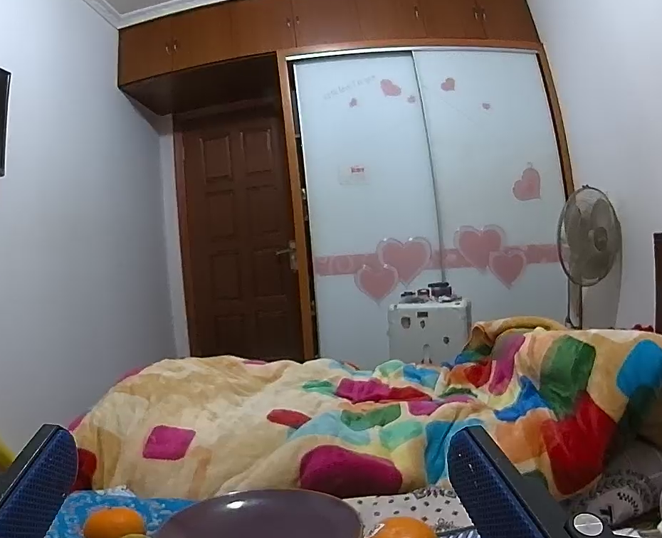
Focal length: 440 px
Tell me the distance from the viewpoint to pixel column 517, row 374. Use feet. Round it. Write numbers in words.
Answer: Three feet.
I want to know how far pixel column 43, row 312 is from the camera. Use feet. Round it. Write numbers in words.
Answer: Five feet.
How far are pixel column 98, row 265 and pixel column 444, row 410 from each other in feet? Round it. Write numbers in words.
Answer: Six feet.
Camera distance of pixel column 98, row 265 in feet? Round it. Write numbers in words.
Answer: Seven feet.
